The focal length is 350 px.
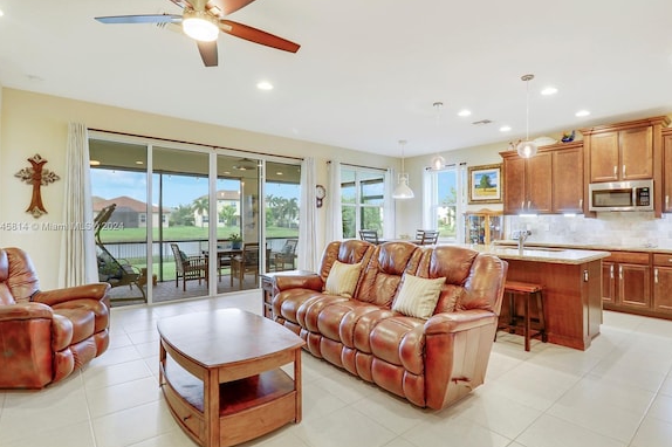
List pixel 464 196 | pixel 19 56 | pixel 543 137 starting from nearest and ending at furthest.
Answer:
1. pixel 19 56
2. pixel 543 137
3. pixel 464 196

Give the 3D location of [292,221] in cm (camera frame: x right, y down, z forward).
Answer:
(-84, -3, 686)

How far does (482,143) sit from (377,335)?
5.59 m

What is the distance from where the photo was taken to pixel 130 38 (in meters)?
3.08

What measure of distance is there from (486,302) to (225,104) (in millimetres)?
4079

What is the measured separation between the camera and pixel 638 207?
15.3 ft

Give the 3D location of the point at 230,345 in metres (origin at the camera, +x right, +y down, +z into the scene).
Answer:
(-0.65, 0.76, 2.20)

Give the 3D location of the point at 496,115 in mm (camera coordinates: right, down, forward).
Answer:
(2327, -1560, 4990)

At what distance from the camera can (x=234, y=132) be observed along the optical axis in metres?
6.08

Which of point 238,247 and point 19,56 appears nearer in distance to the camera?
point 19,56

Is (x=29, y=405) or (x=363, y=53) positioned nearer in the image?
(x=29, y=405)

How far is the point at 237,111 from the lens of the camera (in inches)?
202

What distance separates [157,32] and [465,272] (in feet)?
10.6

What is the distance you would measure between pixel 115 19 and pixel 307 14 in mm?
1276

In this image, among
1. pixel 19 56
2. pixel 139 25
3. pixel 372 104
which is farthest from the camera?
pixel 372 104

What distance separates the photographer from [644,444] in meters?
1.93

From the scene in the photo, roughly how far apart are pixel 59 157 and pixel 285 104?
2.97 meters

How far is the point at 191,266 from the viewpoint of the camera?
19.3 feet

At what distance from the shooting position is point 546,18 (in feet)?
8.54

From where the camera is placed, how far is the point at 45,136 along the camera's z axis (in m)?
4.57

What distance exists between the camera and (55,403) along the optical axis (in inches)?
99.4

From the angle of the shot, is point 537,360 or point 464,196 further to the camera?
point 464,196

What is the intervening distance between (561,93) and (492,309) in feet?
10.1
